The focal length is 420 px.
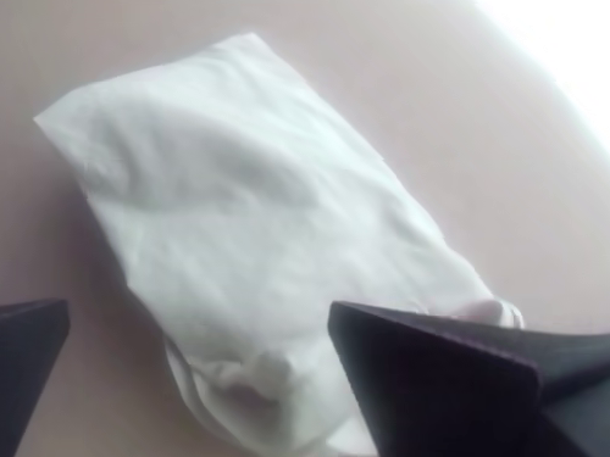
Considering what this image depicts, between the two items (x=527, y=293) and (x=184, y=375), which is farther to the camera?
(x=527, y=293)

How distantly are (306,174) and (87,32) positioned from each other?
0.879 feet

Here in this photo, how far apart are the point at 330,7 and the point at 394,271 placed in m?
0.242

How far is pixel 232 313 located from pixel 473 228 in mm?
180

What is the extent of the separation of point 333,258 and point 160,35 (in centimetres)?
24.7

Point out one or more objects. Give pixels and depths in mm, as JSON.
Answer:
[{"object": "shirt", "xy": [264, 206], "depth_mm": 196}]

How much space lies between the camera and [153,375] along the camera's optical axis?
23.4cm

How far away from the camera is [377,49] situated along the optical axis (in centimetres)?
31.4

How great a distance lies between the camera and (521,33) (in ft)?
1.095

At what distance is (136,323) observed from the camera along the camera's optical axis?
9.55 inches

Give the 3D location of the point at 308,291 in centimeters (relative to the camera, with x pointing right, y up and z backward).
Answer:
(0.2, -2.9, -18.9)

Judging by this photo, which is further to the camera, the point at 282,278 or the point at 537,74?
the point at 537,74

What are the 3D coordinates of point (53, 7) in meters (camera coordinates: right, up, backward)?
(-0.242, 0.225, -0.321)

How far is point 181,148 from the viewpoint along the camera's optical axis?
19.8 cm

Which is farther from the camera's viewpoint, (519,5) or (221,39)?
(519,5)

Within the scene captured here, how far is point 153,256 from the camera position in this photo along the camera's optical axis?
18.5 cm

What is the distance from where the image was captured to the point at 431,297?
205mm

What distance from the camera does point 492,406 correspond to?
5.4cm
